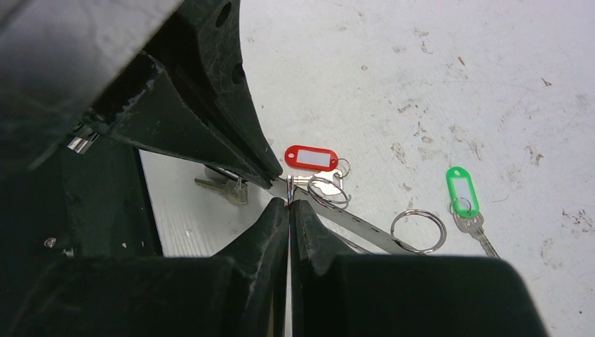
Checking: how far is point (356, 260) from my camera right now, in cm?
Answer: The camera is 3.4 centimetres from point (356, 260).
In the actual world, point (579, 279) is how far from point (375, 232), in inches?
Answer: Estimated: 6.8 inches.
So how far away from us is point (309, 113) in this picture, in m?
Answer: Point (309, 113) sits about 0.300 metres away.
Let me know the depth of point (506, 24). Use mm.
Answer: 354 millimetres.
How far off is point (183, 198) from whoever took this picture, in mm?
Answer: That's 264 millimetres.
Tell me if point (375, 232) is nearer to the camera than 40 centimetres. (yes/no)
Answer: yes
